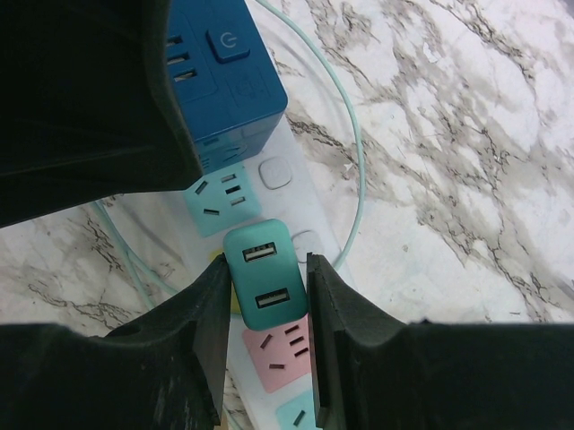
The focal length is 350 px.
<question>Cutting away the image from the bottom up, is the teal plug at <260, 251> gone before the pink outlet at <278, 349>?</question>
<answer>No</answer>
<question>When handing tools across in bottom-to-top image order, which of the pink outlet at <278, 349> or the teal outlet at <221, 201> passes over first?</question>
<answer>The pink outlet</answer>
